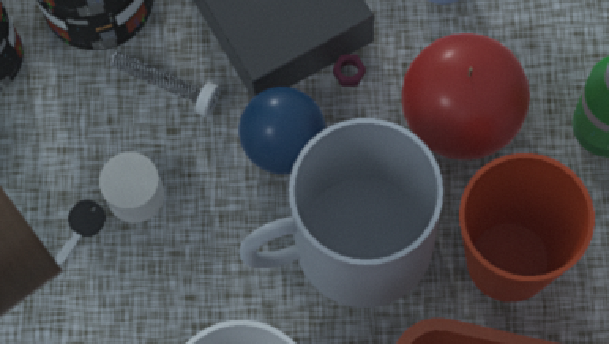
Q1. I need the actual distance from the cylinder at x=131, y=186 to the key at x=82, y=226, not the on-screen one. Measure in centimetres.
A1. 5.1

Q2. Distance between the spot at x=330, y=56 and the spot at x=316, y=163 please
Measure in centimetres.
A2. 11.1

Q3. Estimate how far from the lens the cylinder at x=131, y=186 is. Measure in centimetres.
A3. 98.7

